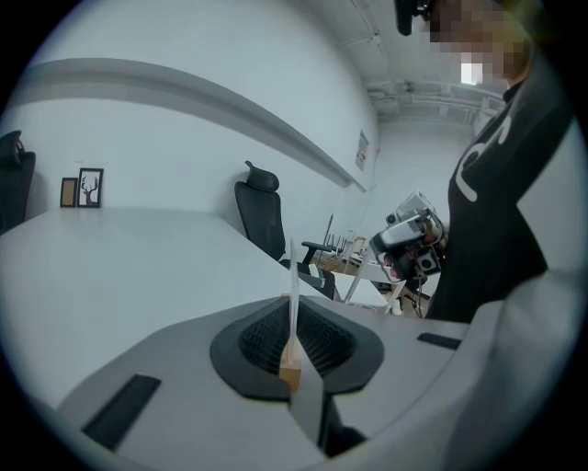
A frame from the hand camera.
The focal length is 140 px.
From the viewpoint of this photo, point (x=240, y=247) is 0.433 m away.
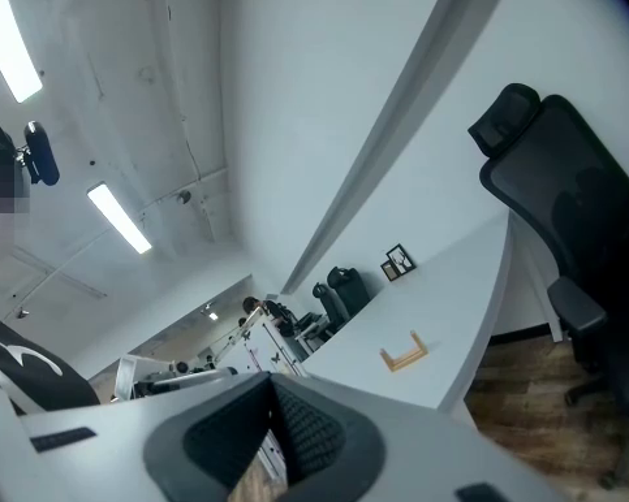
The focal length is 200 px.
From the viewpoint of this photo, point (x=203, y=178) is 2.211 m away.
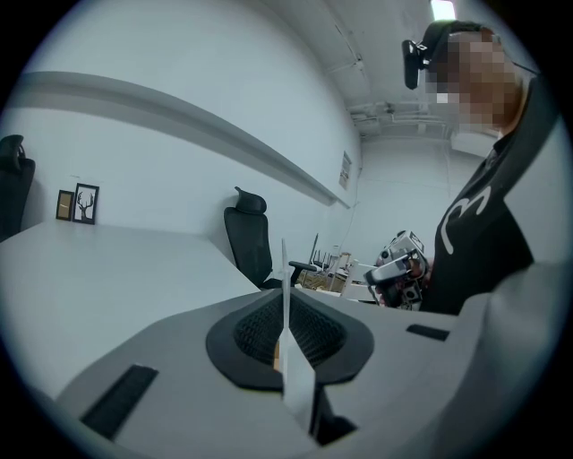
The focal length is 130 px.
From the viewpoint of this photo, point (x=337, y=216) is 2.145 m away.
